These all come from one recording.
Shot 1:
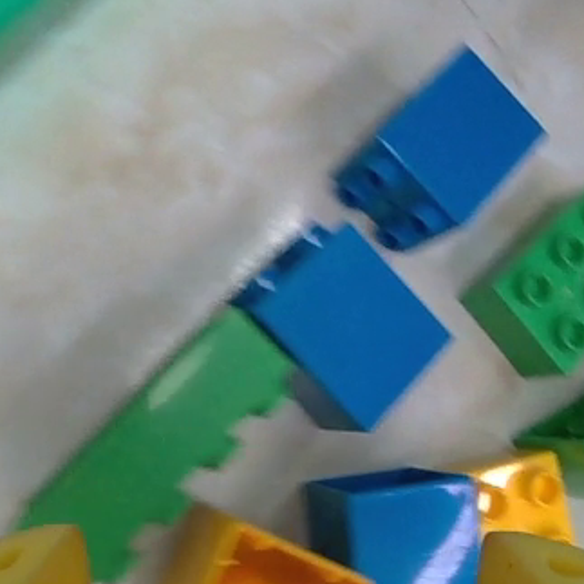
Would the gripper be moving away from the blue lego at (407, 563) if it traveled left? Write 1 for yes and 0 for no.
1
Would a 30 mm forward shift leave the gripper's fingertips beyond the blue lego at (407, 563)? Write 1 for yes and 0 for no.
0
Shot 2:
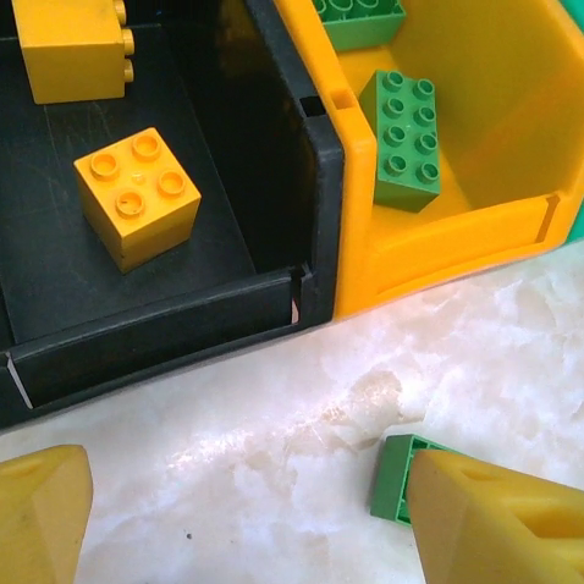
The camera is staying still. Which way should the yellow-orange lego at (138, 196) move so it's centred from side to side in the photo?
right
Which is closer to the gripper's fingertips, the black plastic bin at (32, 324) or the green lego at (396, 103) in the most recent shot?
the black plastic bin
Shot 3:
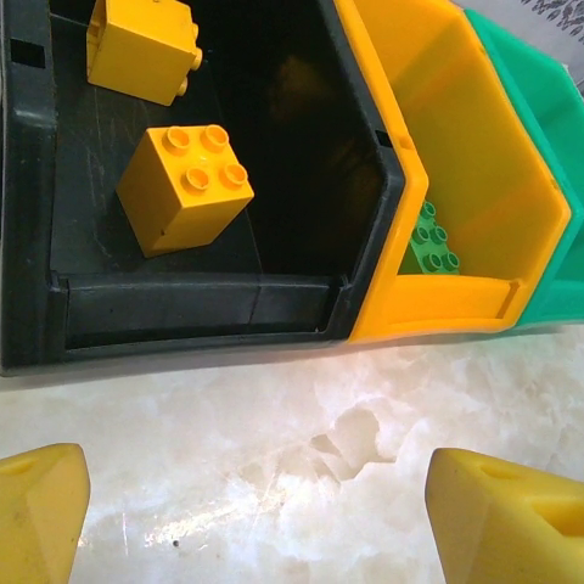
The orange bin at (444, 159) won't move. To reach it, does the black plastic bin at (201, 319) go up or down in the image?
up
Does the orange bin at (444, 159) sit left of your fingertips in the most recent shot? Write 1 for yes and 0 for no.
0
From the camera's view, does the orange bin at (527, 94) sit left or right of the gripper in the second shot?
right
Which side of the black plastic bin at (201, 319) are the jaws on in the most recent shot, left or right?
right
